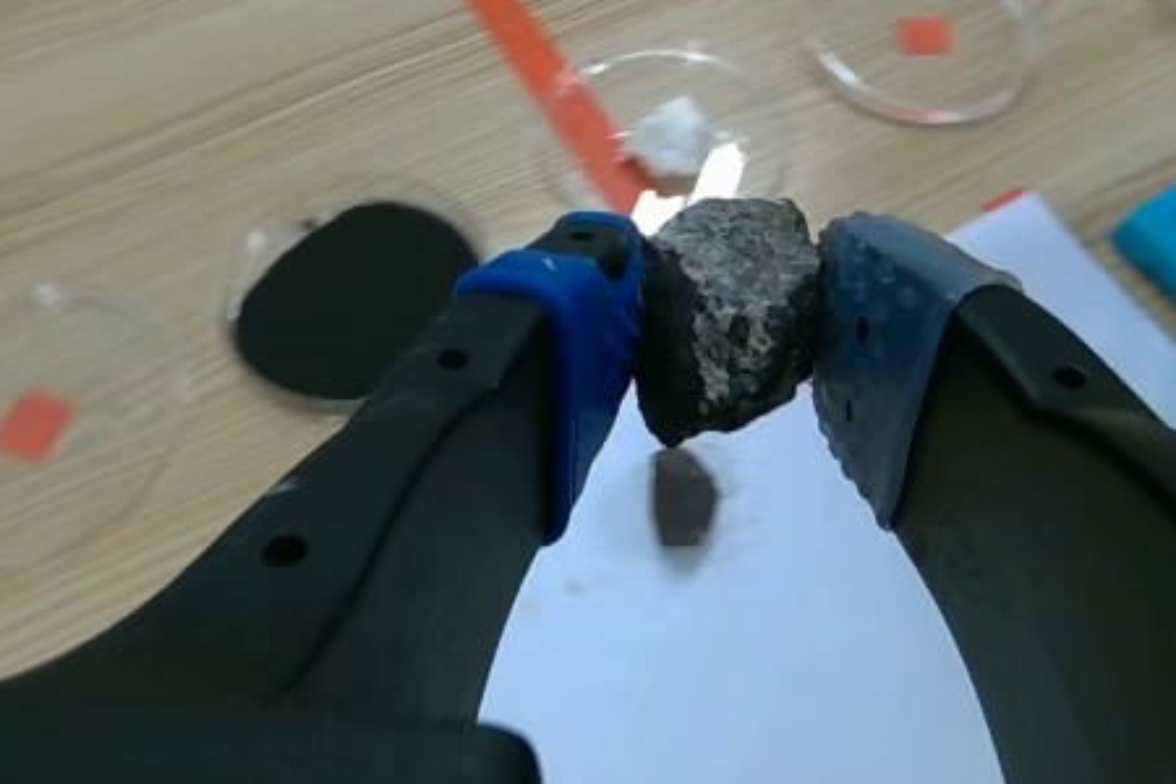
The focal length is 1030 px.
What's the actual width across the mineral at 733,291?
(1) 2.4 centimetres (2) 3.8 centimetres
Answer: 1
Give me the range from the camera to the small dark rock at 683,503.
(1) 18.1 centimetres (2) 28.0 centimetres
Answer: 2
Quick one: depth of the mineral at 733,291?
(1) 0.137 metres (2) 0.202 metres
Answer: 1
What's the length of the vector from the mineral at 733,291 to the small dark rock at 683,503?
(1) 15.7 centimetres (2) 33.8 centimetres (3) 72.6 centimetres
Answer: 1
